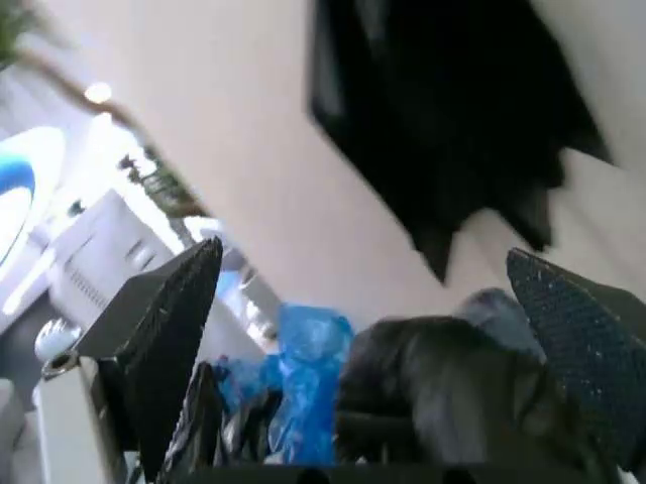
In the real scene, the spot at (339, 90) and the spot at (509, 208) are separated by 20 cm, point to point.
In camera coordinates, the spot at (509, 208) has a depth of 34 cm.
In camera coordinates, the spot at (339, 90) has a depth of 35 cm.
